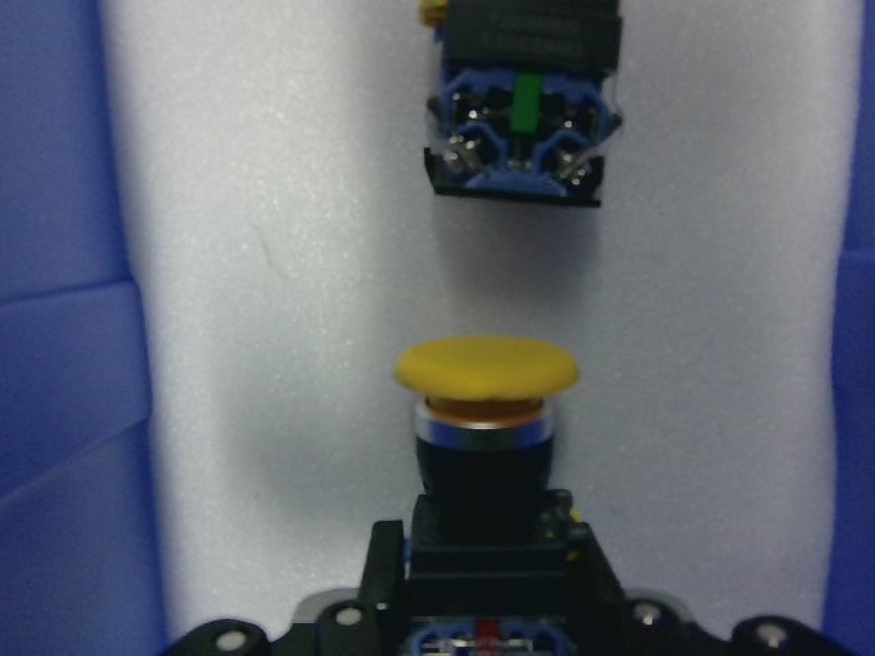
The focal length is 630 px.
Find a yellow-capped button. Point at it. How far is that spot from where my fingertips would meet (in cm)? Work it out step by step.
Where the fingertips would meet: pixel (490, 557), depth ≈ 16.0 cm
Yellow-capped button: pixel (475, 368), depth ≈ 14.5 cm
Ahead = object depth - fingertip depth = 14.5 - 16.0 = -1.5 cm
Right of the fingertips ≈ -0.5 cm
Down from the fingertips ≈ -4.9 cm
Straight-line distance = sqrt(ahead^2 + right^2 + down^2) = sqrt((-1.5)^2 + (-0.5)^2 + (-4.9)^2) = 5.1 cm
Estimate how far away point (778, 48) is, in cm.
16.0
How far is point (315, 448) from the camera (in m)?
0.176
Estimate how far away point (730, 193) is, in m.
0.166
